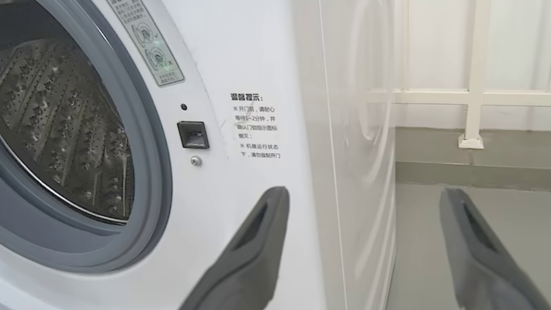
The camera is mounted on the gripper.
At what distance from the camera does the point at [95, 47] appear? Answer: 318 mm
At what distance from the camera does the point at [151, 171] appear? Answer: 352 mm
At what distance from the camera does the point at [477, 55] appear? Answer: 1019 mm
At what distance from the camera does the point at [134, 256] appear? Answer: 415 mm
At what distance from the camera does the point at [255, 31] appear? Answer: 242 mm
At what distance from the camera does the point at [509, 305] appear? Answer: 63 mm
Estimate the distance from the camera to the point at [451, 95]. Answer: 1116 mm
